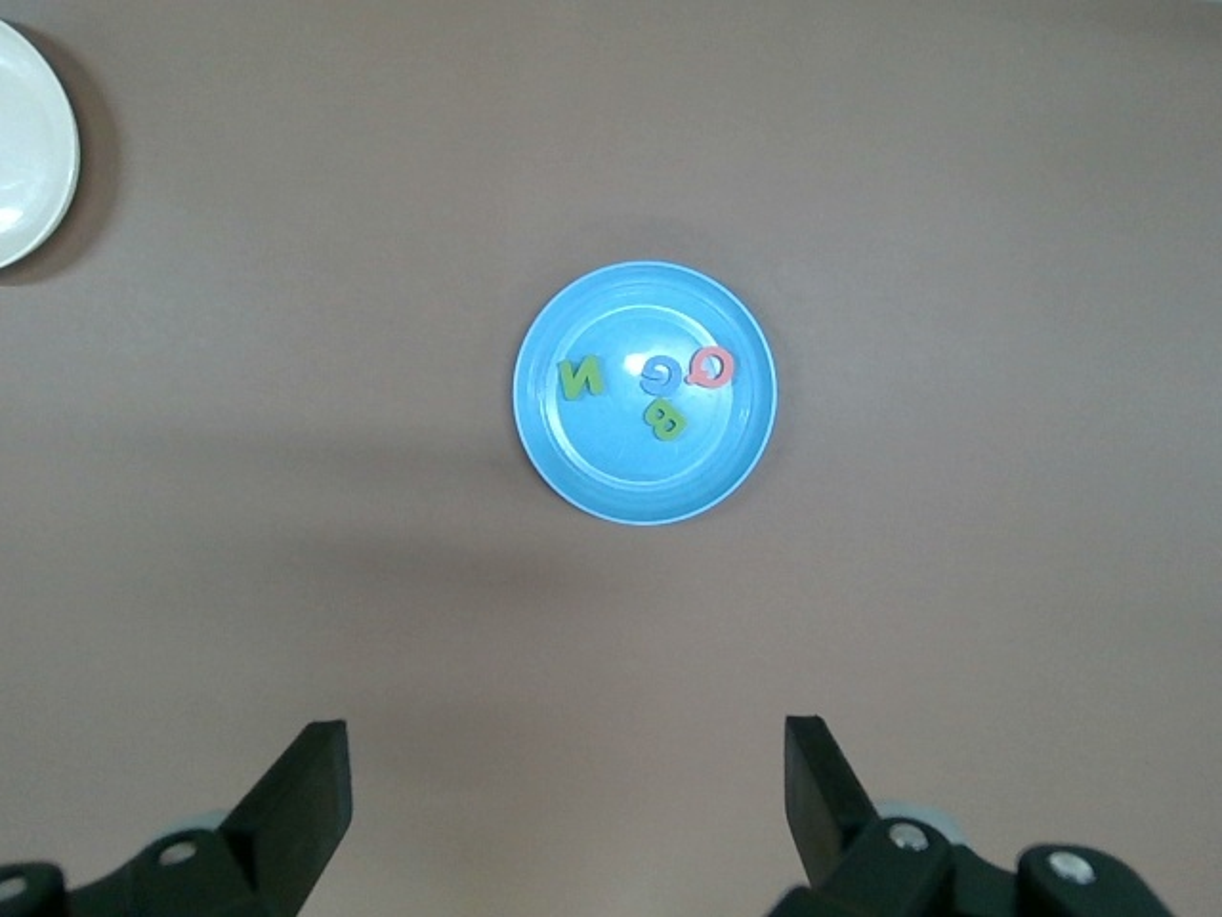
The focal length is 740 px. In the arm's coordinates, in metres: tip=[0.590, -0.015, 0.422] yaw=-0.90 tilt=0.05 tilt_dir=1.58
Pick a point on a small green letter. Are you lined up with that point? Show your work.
Small green letter: at (587, 373)
Where the gripper would land: (619, 494)
Error right in the image ≈ -0.024 m
Error up in the image ≈ 0.093 m
Image right, in the arm's axes = (cos(yaw), sin(yaw)) = (cos(-0.90), sin(-0.90)) = (0.622, -0.783)
Image up, in the arm's axes = (-sin(yaw), cos(yaw)) = (0.783, 0.622)
Move = error right * image right + error up * image up = -0.024 * (0.622, -0.783) + 0.093 * (0.783, 0.622) = (0.058, 0.077) m
Goal = tip + move = (0.590, -0.015) + (0.058, 0.077) = (0.648, 0.062) m
Distance to move = sqrt(0.058^2 + 0.077^2) = 0.096 m
Lined up (within 0.02 m)? 0.096 >= 0.02, so no
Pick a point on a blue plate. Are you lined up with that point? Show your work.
Blue plate: at (646, 373)
Where the gripper would land: (619, 494)
Error right in the image ≈ 0.021 m
Error up in the image ≈ 0.093 m
Image right, in the arm's axes = (cos(yaw), sin(yaw)) = (cos(-0.90), sin(-0.90)) = (0.622, -0.783)
Image up, in the arm's axes = (-sin(yaw), cos(yaw)) = (0.783, 0.622)
Move = error right * image right + error up * image up = 0.021 * (0.622, -0.783) + 0.093 * (0.783, 0.622) = (0.086, 0.041) m
Goal = tip + move = (0.590, -0.015) + (0.086, 0.041) = (0.676, 0.026) m
Distance to move = sqrt(0.086^2 + 0.041^2) = 0.095 m
Lined up (within 0.02 m)? 0.095 >= 0.02, so no
